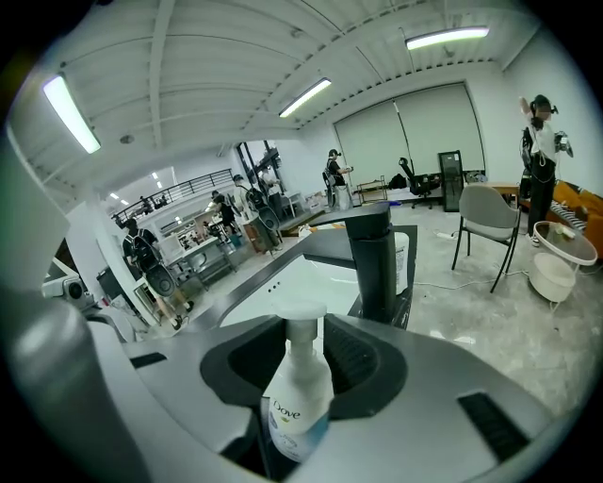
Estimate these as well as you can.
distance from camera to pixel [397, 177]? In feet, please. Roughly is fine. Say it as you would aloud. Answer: ten feet
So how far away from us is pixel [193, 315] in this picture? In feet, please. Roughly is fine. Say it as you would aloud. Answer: six feet
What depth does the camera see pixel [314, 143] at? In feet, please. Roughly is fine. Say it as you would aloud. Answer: thirteen feet
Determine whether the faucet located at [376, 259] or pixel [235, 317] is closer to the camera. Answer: the faucet located at [376, 259]
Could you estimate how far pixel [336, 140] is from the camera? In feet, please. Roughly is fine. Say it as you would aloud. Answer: twelve feet
